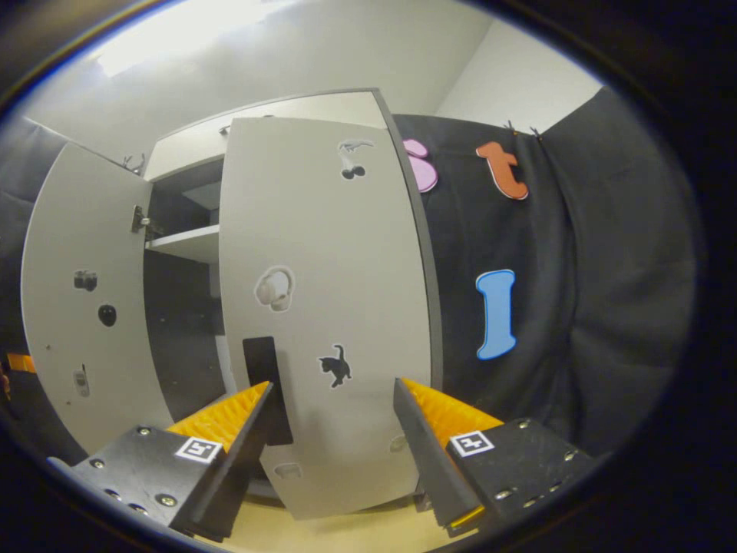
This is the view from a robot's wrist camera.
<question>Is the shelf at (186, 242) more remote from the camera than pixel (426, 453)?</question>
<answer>yes</answer>
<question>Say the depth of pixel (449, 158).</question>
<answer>73.2 centimeters</answer>
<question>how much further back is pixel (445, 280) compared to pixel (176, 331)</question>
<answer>31.3 centimeters</answer>
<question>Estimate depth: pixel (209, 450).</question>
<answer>5.5 centimeters</answer>
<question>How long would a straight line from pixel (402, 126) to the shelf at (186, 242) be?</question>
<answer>81.7 centimeters</answer>
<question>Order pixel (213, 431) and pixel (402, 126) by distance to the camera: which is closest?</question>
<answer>pixel (213, 431)</answer>
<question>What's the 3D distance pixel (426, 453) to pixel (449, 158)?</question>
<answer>88.6 centimeters</answer>
